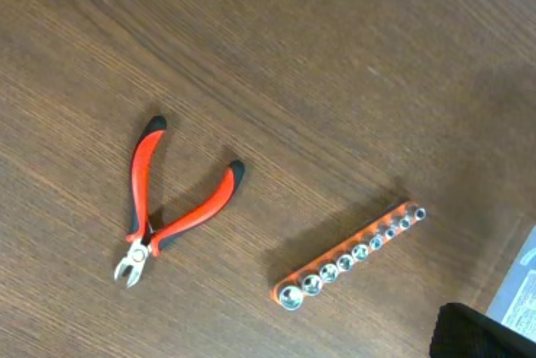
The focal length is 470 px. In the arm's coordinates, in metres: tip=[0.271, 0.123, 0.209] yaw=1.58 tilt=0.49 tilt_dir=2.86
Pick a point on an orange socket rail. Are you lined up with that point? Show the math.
Orange socket rail: pixel (407, 207)
Going straight down, the gripper lands at: (163, 220)
Gap right in the image ≈ 0.172 m
Gap up in the image ≈ 0.008 m
Image right, in the arm's axes = (cos(yaw), sin(yaw)) = (cos(1.58), sin(1.58)) = (-0.009, 1.000)
Image up, in the arm's axes = (-sin(yaw), cos(yaw)) = (-1.000, -0.009)
Move = gap right · image right + gap up · image up = 0.172 · (-0.009, 1.000) + 0.008 · (-1.000, -0.009) = (-0.010, 0.172) m
Goal = tip + move = (0.271, 0.123) + (-0.010, 0.172) = (0.261, 0.295) m
Length of the move = √((-0.010)² + 0.172²) = 0.172 m
Lined up (within 0.02 m)? 0.172 ≥ 0.02, so no
